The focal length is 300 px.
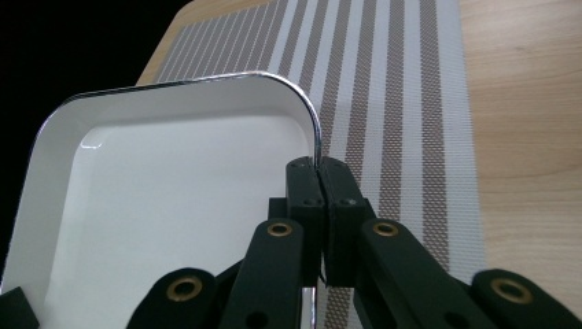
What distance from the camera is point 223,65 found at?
0.294 metres

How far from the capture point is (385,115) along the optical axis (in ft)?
0.637

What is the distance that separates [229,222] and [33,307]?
4.11 inches

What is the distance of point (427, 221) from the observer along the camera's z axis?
0.502 feet

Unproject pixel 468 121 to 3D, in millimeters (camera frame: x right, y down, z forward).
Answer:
(103, -25, 171)

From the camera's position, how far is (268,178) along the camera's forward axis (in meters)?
0.144

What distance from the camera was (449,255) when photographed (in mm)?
142

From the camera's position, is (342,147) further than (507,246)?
Yes

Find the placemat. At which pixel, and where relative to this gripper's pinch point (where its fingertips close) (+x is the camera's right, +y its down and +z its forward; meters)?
(398, 103), offset (0.062, -0.046, 0.083)

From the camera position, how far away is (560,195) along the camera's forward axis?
0.137 metres

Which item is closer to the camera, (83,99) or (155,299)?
(155,299)

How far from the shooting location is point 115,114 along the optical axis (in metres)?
0.181

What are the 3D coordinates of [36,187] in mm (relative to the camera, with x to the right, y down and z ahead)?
(-141, 13, 164)

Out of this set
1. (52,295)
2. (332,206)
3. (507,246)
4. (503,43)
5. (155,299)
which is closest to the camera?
(155,299)

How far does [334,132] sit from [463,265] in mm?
107

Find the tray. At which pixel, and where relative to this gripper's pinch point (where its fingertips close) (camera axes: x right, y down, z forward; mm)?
(170, 206), offset (-73, 16, 49)

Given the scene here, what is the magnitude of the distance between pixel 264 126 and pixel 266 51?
151 mm

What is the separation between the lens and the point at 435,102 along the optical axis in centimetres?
18.5
